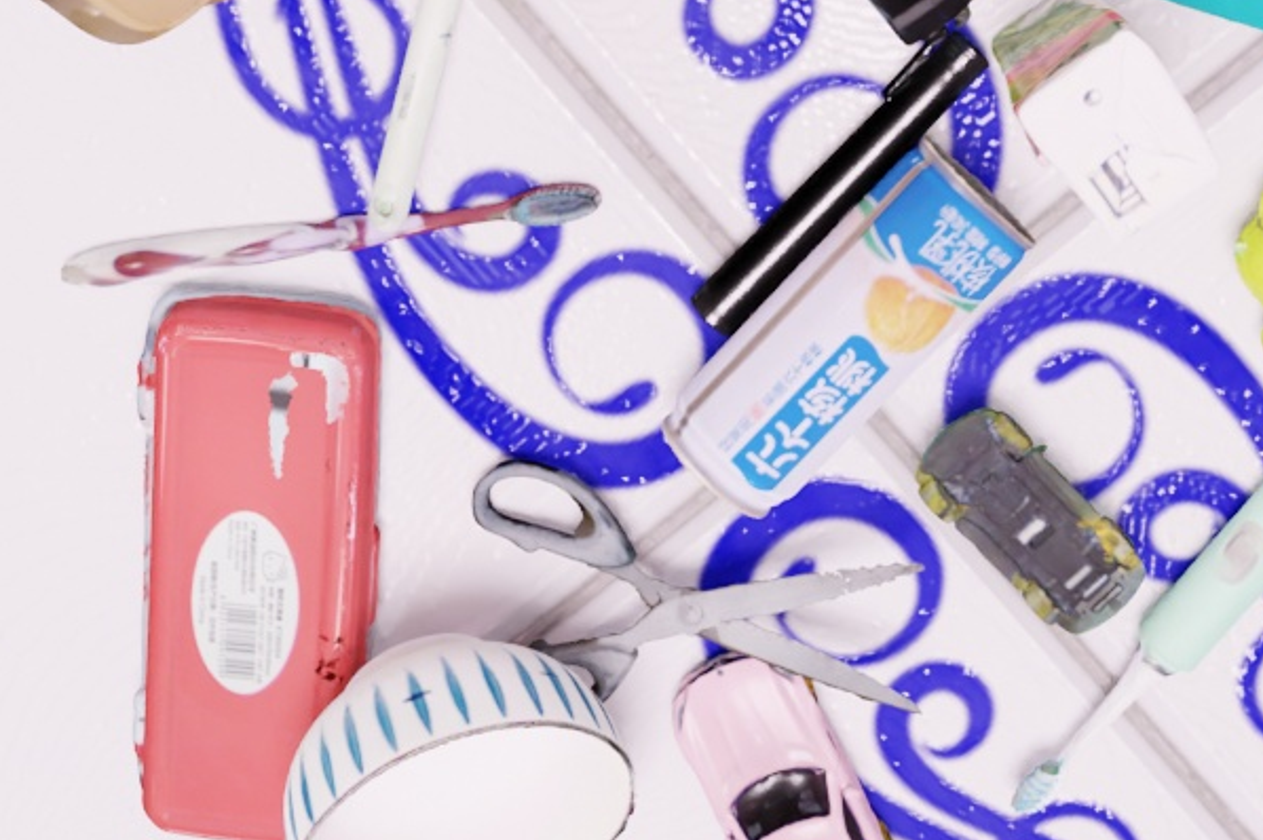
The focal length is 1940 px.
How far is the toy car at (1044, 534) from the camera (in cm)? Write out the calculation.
Edges: (938, 433), (1118, 612)
Actual size across the view ≈ 9.0 cm
Apparent size = sqrt((1118 - 938)^2 + (612 - 433)^2) = 254 px
Depth = focal length * actual size / apparent size = 1940 * 9.0 / 254 = 68.7 cm
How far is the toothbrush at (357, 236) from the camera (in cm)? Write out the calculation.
Edges: (61, 270), (599, 199)
Actual size across the view ≈ 18.6 cm
Apparent size = sqrt((599 - 61)^2 + (270 - 199)^2) = 543 px
Depth = focal length * actual size / apparent size = 1940 * 18.6 / 543 = 66.5 cm
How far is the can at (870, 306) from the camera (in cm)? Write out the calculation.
Edges: (982, 188), (699, 475)
Actual size across the view ≈ 13.7 cm
Apparent size = sqrt((982 - 699)^2 + (475 - 188)^2) = 403 px
Depth = focal length * actual size / apparent size = 1940 * 13.7 / 403 = 66.0 cm
